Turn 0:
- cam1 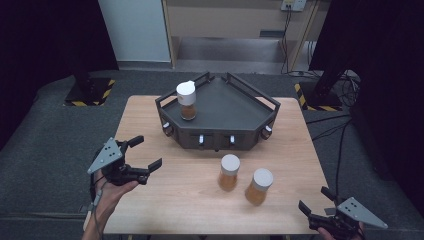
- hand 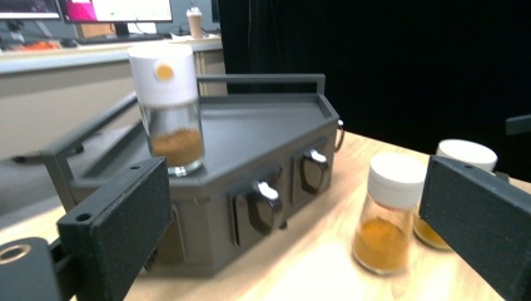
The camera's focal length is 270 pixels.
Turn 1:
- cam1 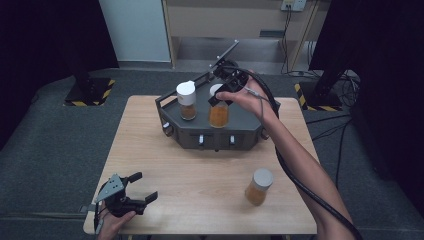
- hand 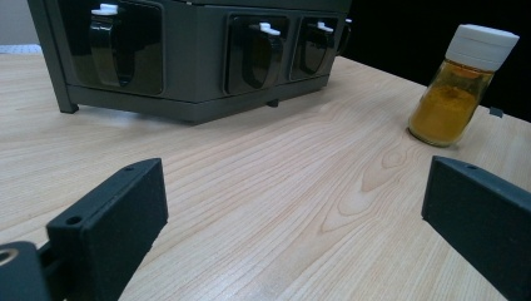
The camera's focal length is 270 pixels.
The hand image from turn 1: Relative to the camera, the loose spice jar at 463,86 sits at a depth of 30.9 centimeters.
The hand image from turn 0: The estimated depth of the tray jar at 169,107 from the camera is 26.3 centimeters.
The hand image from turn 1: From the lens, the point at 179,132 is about 28.2 centimeters away.
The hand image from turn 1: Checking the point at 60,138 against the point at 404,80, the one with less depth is the point at 60,138.
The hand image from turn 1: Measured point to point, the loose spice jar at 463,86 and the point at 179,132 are 32.1 centimeters apart.
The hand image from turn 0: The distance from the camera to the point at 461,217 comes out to 8.3 centimeters.
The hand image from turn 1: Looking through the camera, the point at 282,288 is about 15.6 centimeters away.
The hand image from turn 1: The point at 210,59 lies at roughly 26.4 centimeters from the camera.
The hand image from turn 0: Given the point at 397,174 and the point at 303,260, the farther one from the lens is the point at 303,260.
